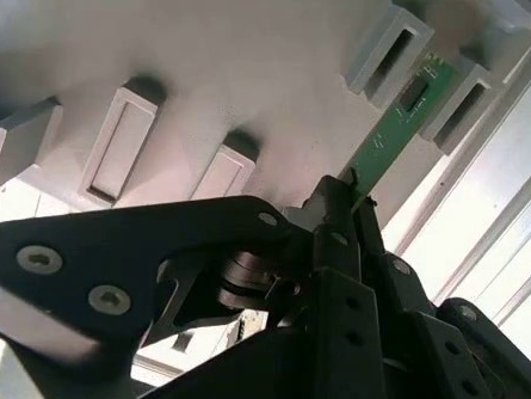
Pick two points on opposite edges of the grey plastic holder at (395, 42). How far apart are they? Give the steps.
True size ≈ 3.4 cm
Edge pixels: (365, 95), (411, 14)
Apparent size = √((411 - 365)² + (95 - 14)²) = 93 px
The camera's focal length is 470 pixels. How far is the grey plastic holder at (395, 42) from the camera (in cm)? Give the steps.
Depth = focal length · true size / apparent size = 470 · 3.4 / 93 = 17.2 cm
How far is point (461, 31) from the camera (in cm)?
19.3
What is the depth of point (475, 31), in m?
0.19
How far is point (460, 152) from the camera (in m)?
0.23
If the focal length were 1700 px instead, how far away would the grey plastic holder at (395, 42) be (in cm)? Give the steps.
Depth = focal length · true size / apparent size = 1700 · 3.4 / 93 = 62.2 cm
